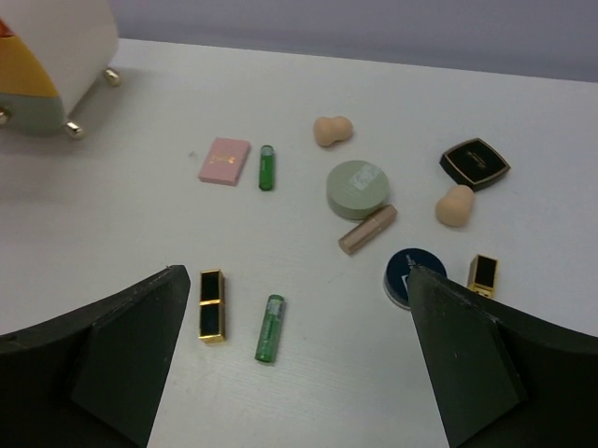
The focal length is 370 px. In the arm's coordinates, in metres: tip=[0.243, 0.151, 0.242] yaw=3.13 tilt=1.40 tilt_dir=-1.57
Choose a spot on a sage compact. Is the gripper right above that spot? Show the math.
Sage compact: at (358, 188)
Where the gripper would land: (313, 375)
Error right in the image ≈ 0.058 m
Error up in the image ≈ 0.207 m
Image right, in the arm's axes = (cos(yaw), sin(yaw)) = (cos(3.13), sin(3.13)) = (-1.000, 0.012)
Image up, in the arm's axes = (-sin(yaw), cos(yaw)) = (-0.012, -1.000)
Move = error right × image right + error up × image up = 0.058 × (-1.000, 0.012) + 0.207 × (-0.012, -1.000) = (-0.060, -0.206) m
New position = tip + move = (0.243, 0.151) + (-0.060, -0.206) = (0.183, -0.055) m
Distance to move = √((-0.060)² + (-0.206)²) = 0.215 m
Lined up (within 0.02 m)? 0.215 ≥ 0.02, so no
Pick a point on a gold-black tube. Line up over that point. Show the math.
Gold-black tube: at (211, 304)
Where the gripper would land: (313, 375)
Error right in the image ≈ -0.105 m
Error up in the image ≈ 0.066 m
Image right, in the arm's axes = (cos(yaw), sin(yaw)) = (cos(3.13), sin(3.13)) = (-1.000, 0.012)
Image up, in the arm's axes = (-sin(yaw), cos(yaw)) = (-0.012, -1.000)
Move = error right × image right + error up × image up = -0.105 × (-1.000, 0.012) + 0.066 × (-0.012, -1.000) = (0.104, -0.067) m
New position = tip + move = (0.243, 0.151) + (0.104, -0.067) = (0.347, 0.084) m
Distance to move = √(0.104² + (-0.067)²) = 0.124 m
Lined up already (within 0.02 m)? 0.124 ≥ 0.02, so no
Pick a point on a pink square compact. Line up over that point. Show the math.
Pink square compact: at (224, 161)
Where the gripper would land: (313, 375)
Error right in the image ≈ -0.117 m
Error up in the image ≈ 0.274 m
Image right, in the arm's axes = (cos(yaw), sin(yaw)) = (cos(3.13), sin(3.13)) = (-1.000, 0.012)
Image up, in the arm's axes = (-sin(yaw), cos(yaw)) = (-0.012, -1.000)
Move = error right × image right + error up × image up = -0.117 × (-1.000, 0.012) + 0.274 × (-0.012, -1.000) = (0.114, -0.275) m
New position = tip + move = (0.243, 0.151) + (0.114, -0.275) = (0.357, -0.124) m
Distance to move = √(0.114² + (-0.275)²) = 0.298 m
Lined up already (within 0.02 m)? 0.298 ≥ 0.02, so no
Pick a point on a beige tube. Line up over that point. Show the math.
Beige tube: at (368, 230)
Where the gripper would land: (313, 375)
Error right in the image ≈ 0.066 m
Error up in the image ≈ 0.155 m
Image right, in the arm's axes = (cos(yaw), sin(yaw)) = (cos(3.13), sin(3.13)) = (-1.000, 0.012)
Image up, in the arm's axes = (-sin(yaw), cos(yaw)) = (-0.012, -1.000)
Move = error right × image right + error up × image up = 0.066 × (-1.000, 0.012) + 0.155 × (-0.012, -1.000) = (-0.068, -0.154) m
New position = tip + move = (0.243, 0.151) + (-0.068, -0.154) = (0.175, -0.003) m
Distance to move = √((-0.068)² + (-0.154)²) = 0.168 m
Lined up already (within 0.02 m)? 0.168 ≥ 0.02, so no
